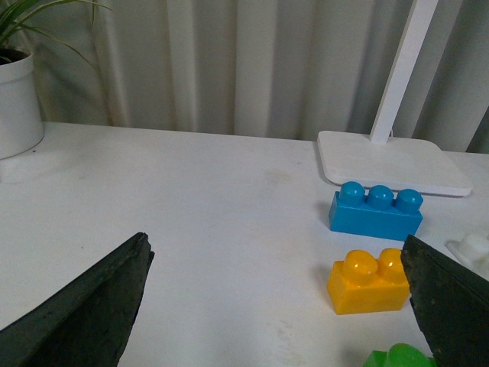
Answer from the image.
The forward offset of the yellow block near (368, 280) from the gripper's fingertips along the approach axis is 0.104 m.
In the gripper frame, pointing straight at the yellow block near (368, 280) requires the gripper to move down.
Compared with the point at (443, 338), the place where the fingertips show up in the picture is higher.
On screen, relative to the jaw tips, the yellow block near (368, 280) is lower.
